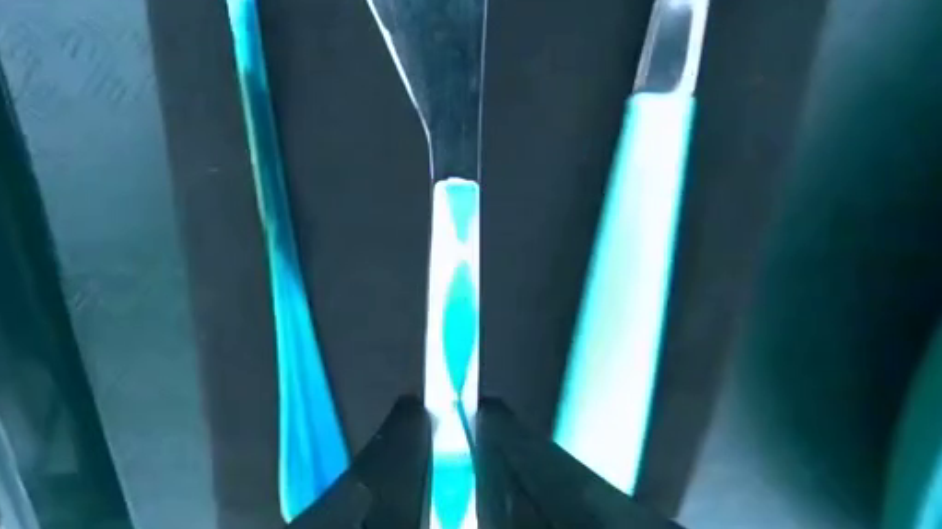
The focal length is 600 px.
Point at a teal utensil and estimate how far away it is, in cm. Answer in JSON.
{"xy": [601, 426], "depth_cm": 14.3}
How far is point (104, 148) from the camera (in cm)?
12.3
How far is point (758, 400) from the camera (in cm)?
14.8
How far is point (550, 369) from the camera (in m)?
0.14
